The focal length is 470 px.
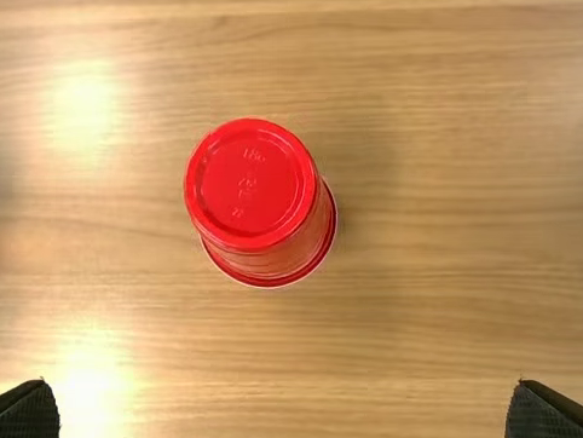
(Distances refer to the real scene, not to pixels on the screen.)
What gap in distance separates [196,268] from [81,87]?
162 millimetres

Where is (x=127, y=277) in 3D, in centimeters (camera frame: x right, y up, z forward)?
(-11.6, -4.2, 32.8)

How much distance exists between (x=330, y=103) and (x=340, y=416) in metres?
0.22

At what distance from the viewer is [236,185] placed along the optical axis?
0.22 m

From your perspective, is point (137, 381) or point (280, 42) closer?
point (137, 381)

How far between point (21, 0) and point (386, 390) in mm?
397

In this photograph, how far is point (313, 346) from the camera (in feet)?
1.04

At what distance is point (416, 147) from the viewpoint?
33.7cm

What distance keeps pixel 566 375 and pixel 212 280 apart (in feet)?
0.81

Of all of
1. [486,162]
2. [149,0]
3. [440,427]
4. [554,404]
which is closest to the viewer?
[554,404]

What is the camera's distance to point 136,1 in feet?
1.17

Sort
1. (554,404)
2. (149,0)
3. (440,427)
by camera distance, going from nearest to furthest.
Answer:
(554,404) → (440,427) → (149,0)

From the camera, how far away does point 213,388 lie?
31.5cm

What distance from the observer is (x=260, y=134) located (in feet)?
0.74

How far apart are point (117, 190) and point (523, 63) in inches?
12.07

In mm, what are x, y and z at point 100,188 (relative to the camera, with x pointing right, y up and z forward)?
(-138, 22, 338)

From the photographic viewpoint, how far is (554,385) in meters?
0.31

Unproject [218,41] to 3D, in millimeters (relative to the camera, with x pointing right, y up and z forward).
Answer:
(-54, 132, 351)

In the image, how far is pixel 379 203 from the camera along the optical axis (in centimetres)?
33.2

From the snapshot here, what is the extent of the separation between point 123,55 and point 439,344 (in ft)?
1.01

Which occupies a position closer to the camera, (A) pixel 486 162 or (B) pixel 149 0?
(A) pixel 486 162

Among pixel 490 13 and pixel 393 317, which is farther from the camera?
pixel 490 13

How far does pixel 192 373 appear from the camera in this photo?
0.32 m
